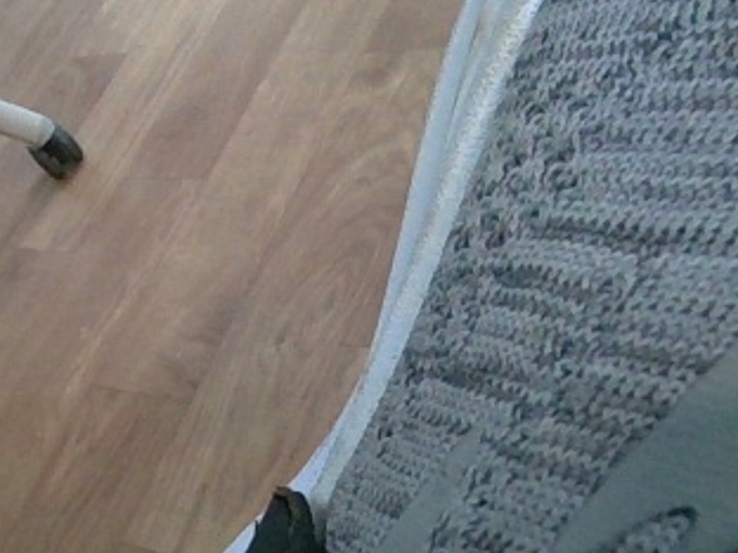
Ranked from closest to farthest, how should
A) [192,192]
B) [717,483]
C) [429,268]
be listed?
1. [717,483]
2. [429,268]
3. [192,192]

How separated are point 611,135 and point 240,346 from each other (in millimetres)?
658

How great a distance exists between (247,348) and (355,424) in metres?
0.631

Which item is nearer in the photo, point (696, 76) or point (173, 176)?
point (696, 76)

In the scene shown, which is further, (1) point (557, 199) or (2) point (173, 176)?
(2) point (173, 176)

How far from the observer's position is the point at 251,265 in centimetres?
77.9

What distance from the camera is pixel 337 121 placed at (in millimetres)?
845

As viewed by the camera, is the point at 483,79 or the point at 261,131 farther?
the point at 261,131

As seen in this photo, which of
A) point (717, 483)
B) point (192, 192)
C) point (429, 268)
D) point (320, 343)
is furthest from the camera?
point (192, 192)

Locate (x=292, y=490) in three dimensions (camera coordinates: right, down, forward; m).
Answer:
(-0.008, 0.021, 0.093)

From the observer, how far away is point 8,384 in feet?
2.646

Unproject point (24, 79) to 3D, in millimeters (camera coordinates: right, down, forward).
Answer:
(-415, -240, 1104)

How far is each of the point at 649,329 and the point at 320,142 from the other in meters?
0.779

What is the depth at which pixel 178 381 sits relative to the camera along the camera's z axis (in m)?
0.730

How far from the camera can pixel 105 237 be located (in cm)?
88.0

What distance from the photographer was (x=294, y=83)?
2.957 ft

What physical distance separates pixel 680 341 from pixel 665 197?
0.012m

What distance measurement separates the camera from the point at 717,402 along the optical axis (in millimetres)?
68

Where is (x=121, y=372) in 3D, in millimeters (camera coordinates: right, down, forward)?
(-205, 79, 763)

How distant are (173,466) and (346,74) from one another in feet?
1.314

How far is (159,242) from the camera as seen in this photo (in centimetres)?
84.3

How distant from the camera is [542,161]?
8.8 cm

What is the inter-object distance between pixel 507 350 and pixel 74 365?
760mm
